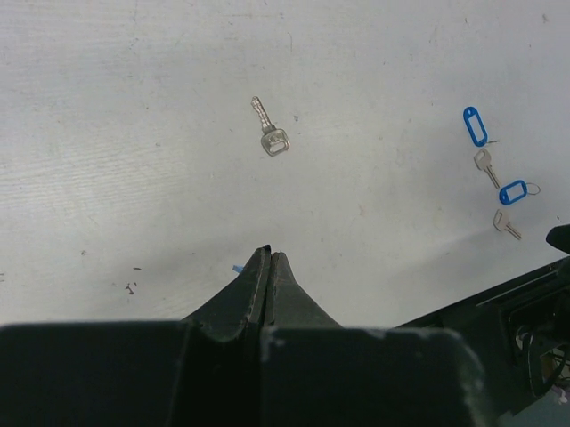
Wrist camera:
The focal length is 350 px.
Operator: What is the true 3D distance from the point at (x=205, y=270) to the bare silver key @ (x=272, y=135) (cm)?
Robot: about 12.9cm
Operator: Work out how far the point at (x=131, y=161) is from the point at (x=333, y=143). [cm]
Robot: about 17.8cm
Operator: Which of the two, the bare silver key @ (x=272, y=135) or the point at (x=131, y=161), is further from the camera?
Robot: the bare silver key @ (x=272, y=135)
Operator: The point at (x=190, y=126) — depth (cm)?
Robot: about 28.2cm
